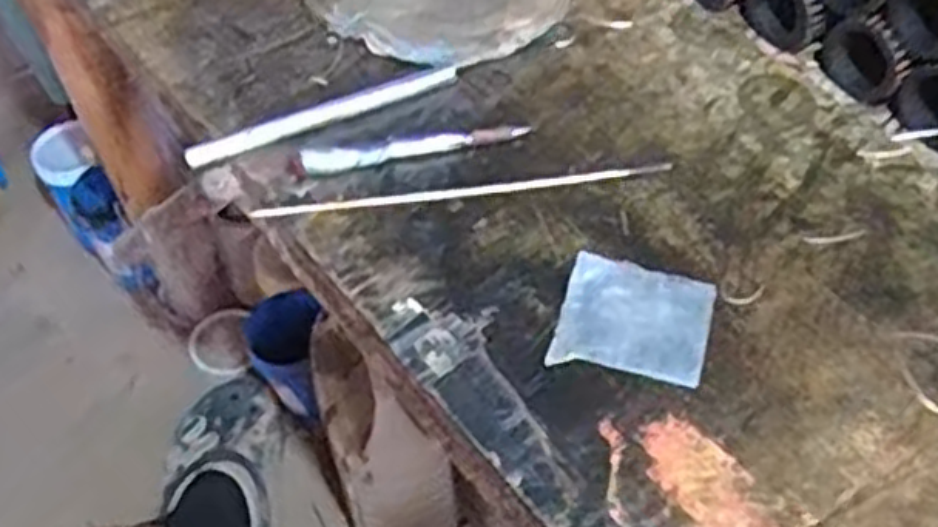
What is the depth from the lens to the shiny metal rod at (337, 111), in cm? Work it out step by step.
Opposite edges: (184, 161), (457, 70)
Real span across the line of sight ≈ 16.6 cm
Span in pixels = √((457 − 184)² + (161 − 70)²) = 288 px
Focal length ≈ 1000 px
Depth = focal length × real span ÷ span in pixels = 1000 × 16.6 ÷ 288 = 57.6 cm
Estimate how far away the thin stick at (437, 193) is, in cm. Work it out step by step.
Opposite edges: (249, 216), (670, 169)
Real span across the line of sight ≈ 22.9 cm
Span in pixels = √((670 − 249)² + (216 − 169)²) = 424 px
Depth = focal length × real span ÷ span in pixels = 1000 × 22.9 ÷ 424 = 54.0 cm
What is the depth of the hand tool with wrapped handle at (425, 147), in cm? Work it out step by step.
Opposite edges: (288, 166), (524, 135)
Real span across the line of sight ≈ 13.2 cm
Span in pixels = √((524 − 288)² + (166 − 135)²) = 238 px
Depth = focal length × real span ÷ span in pixels = 1000 × 13.2 ÷ 238 = 55.5 cm
